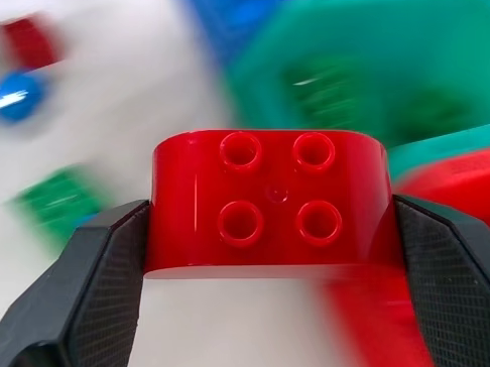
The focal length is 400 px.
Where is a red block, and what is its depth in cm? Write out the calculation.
Position in the image: (268, 203)
Opposite edges: (151, 203), (389, 203)
Apparent span = 389 − 151 = 238 px
True span ≈ 5.7 cm
Depth = focal length × true span ÷ apparent span = 400 × 5.7 ÷ 238 = 9.6 cm
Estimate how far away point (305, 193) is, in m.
0.089
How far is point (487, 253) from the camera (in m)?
0.068
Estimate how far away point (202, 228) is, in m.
0.088
